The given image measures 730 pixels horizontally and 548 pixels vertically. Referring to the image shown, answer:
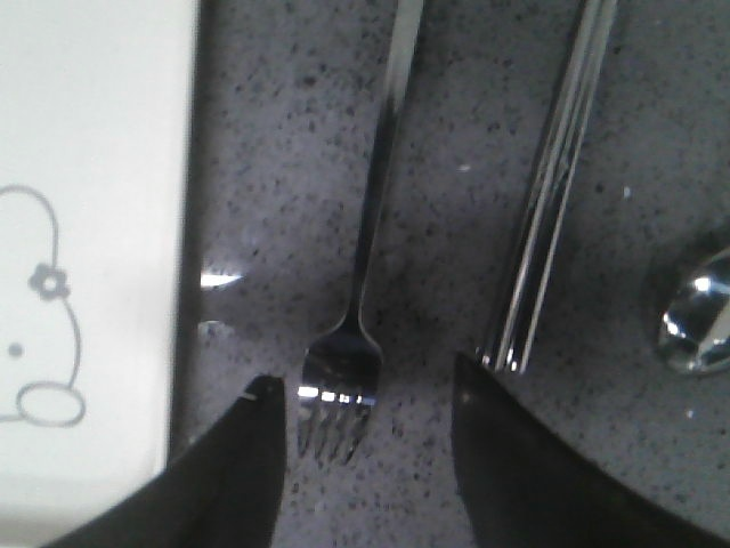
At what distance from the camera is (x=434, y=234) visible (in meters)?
0.179

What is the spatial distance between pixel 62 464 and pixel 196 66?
0.429ft

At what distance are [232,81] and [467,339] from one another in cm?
10.9

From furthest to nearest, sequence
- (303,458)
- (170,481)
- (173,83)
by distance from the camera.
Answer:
(303,458) → (173,83) → (170,481)

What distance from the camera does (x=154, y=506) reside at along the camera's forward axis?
7.0 cm

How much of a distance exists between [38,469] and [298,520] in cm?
8.4

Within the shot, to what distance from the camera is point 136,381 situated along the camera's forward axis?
17.8cm

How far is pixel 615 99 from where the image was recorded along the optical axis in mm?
177

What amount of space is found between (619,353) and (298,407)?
0.108m

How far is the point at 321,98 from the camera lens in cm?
17.2

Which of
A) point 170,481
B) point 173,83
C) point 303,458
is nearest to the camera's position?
point 170,481

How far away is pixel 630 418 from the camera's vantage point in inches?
7.50

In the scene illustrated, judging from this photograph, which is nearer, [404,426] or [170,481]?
[170,481]

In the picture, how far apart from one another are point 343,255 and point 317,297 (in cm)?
1.6

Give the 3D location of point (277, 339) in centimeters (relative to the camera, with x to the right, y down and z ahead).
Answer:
(-2.7, 2.5, 18.1)

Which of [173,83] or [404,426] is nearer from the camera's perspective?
[173,83]

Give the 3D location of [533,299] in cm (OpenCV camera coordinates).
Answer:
(5.6, 1.3, 18.3)

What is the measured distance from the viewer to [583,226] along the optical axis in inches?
7.14

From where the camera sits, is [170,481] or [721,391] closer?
[170,481]

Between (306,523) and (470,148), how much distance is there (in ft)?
0.441

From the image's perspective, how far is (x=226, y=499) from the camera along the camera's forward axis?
0.074 metres

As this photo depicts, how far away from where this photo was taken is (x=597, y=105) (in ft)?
0.580

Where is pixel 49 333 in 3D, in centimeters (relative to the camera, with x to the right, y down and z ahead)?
(-9.6, 2.2, 17.4)
